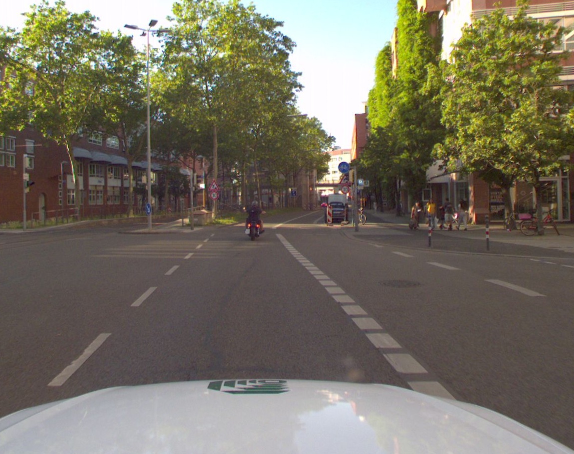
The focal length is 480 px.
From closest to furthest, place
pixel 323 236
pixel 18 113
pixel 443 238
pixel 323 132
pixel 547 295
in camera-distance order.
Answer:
pixel 547 295 < pixel 443 238 < pixel 323 236 < pixel 18 113 < pixel 323 132

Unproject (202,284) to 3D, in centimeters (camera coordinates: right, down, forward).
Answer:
(-158, 101, 866)

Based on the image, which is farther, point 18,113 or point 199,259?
point 18,113

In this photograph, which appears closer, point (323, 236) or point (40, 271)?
point (40, 271)

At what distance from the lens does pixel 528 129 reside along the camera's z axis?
65.6 ft

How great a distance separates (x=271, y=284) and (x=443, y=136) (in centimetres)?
1960

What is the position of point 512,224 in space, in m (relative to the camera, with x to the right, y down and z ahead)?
(11.30, -0.20, 26.01)

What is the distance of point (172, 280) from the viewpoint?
9.03 metres

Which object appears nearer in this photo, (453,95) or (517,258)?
(517,258)

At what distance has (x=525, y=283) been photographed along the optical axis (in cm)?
876

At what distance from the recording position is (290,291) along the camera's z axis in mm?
8023

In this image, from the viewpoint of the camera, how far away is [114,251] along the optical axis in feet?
47.7

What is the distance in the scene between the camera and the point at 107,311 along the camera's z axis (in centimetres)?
650

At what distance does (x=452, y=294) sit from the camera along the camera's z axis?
25.3ft

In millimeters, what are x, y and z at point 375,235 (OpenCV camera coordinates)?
(3778, 324, 22146)

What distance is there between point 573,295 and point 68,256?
11.9 metres

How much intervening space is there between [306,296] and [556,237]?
651 inches

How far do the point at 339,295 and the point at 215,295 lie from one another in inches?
75.9

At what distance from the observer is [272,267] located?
10850 mm

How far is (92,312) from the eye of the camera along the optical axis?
6457 millimetres

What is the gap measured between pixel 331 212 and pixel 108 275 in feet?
75.9

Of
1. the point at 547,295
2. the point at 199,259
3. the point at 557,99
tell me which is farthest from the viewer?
the point at 557,99

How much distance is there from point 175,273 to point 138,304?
308 cm
